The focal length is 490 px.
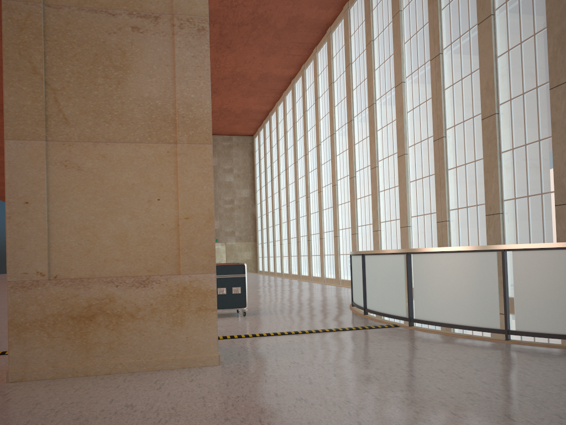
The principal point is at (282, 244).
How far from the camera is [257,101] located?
1934 inches

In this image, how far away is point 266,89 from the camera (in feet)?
150

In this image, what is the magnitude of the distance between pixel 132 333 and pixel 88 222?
181 centimetres

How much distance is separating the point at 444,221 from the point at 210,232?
14945mm

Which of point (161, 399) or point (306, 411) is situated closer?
point (306, 411)

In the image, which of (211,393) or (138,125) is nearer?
(211,393)

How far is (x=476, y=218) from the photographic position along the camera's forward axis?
18.6 meters

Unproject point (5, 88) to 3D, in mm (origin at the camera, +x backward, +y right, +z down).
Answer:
(-7170, -4071, -2281)

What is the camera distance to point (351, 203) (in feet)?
100

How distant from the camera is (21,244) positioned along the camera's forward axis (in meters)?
7.15

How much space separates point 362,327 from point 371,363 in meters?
3.56

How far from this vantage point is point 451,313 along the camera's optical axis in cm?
991

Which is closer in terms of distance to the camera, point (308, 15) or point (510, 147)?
point (510, 147)

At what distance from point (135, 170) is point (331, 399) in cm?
451

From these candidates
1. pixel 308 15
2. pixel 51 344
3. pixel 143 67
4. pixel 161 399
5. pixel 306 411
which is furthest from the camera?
pixel 308 15

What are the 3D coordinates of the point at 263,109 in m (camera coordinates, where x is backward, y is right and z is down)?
(-51.97, -2.08, -14.30)

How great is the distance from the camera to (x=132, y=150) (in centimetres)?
759

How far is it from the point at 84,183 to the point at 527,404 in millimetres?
6584

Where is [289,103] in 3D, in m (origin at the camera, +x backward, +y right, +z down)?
(-45.06, 0.64, -13.01)

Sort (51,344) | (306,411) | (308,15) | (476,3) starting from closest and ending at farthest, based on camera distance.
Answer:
(306,411), (51,344), (476,3), (308,15)

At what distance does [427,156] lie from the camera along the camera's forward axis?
21886 mm

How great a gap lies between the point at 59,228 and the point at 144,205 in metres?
1.28

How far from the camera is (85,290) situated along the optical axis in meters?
7.34
